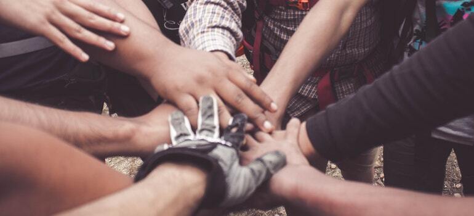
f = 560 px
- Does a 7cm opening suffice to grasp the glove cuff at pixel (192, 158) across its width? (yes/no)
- No
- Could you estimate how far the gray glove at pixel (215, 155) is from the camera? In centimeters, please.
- 76.4cm
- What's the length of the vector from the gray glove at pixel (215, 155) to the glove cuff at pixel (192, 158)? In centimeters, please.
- 3.5cm
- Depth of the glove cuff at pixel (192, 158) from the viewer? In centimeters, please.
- 74.7cm
